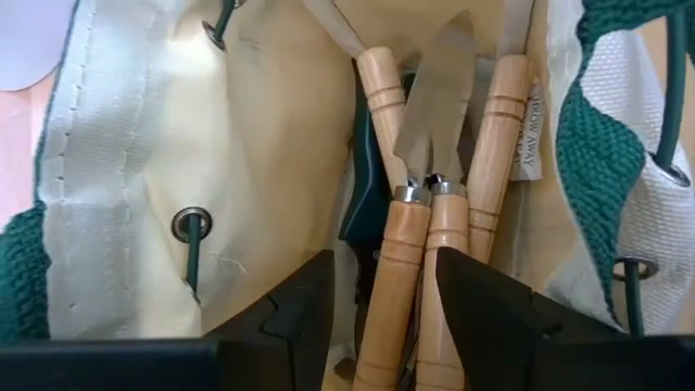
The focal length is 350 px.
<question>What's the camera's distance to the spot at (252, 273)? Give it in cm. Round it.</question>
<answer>12 cm</answer>
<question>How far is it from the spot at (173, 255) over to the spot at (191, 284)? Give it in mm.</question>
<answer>9 mm</answer>
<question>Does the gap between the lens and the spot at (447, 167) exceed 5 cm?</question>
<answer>yes</answer>
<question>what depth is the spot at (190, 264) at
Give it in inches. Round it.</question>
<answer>4 in</answer>
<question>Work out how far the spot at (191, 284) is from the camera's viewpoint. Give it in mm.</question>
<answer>96 mm</answer>
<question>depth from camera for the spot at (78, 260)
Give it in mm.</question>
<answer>83 mm</answer>
